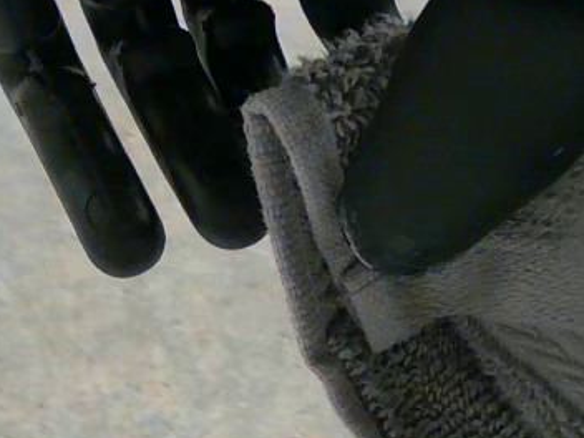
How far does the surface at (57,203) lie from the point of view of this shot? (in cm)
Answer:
55.0
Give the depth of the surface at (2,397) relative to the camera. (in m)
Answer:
0.526
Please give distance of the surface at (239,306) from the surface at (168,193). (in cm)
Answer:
11.5
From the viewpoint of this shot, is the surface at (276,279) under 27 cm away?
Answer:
no
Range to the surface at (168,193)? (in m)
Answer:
0.568
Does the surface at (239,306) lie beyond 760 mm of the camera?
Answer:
no
